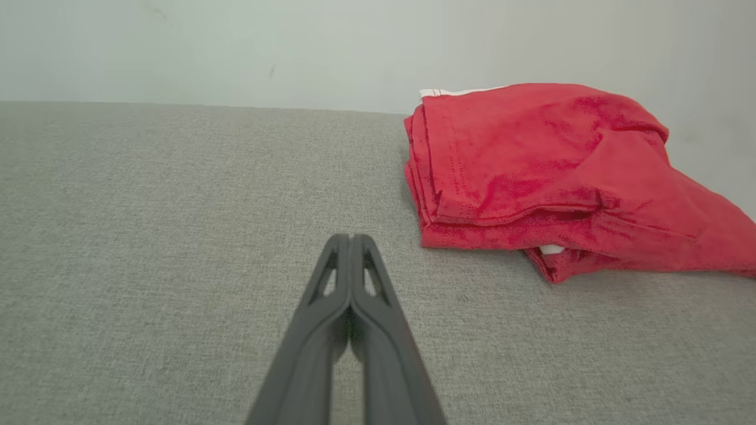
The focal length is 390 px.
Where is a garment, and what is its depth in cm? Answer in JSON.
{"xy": [545, 175], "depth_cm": 21.6}
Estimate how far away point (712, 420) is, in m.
0.169
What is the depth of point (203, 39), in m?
0.574
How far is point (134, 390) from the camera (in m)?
0.163
